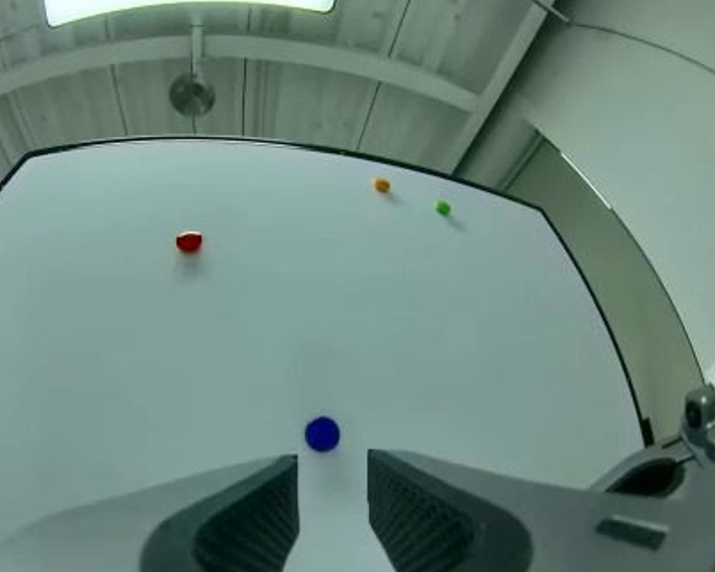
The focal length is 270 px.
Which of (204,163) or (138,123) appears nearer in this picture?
(204,163)

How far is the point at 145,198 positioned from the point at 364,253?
0.312 m

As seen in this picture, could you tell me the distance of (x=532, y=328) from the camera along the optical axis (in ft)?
1.259

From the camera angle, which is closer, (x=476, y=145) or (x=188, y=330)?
(x=188, y=330)

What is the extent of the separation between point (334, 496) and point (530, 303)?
41.7cm

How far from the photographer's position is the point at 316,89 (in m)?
1.392

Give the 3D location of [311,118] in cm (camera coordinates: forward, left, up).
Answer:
(154.2, 26.8, 104.9)

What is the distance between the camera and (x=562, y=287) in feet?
1.633

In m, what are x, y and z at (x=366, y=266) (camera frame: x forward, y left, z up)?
(0.342, -0.011, 0.025)

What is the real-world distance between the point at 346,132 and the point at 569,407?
1.847 m

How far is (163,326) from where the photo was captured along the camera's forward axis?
0.218 m

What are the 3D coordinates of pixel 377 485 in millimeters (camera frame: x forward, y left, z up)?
(92, -10, -81)

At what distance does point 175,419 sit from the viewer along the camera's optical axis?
0.176 meters

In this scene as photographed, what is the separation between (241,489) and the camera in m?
0.064

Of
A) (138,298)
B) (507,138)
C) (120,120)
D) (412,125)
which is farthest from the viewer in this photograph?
(412,125)

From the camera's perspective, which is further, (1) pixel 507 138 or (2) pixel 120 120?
(1) pixel 507 138

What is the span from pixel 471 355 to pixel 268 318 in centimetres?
24.3

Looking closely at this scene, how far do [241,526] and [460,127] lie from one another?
2036mm

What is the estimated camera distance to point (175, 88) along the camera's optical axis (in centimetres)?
87.4

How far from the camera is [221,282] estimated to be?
0.872ft

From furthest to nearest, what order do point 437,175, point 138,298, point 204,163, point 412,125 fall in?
point 412,125
point 437,175
point 204,163
point 138,298

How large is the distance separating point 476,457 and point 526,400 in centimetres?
11.8

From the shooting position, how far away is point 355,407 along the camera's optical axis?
233 mm
